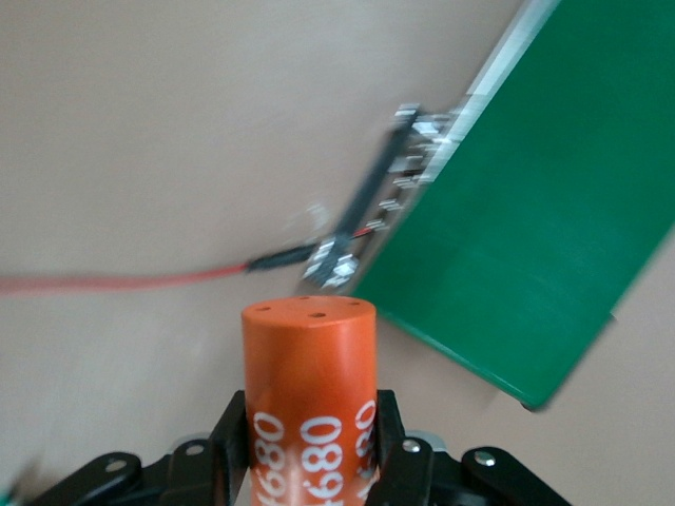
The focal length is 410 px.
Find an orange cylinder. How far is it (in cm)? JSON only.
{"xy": [308, 396], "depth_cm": 11.5}
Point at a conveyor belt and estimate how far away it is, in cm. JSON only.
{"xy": [538, 199], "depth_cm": 23.2}
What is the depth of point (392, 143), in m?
0.244
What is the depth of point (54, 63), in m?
0.254
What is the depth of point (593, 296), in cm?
24.7
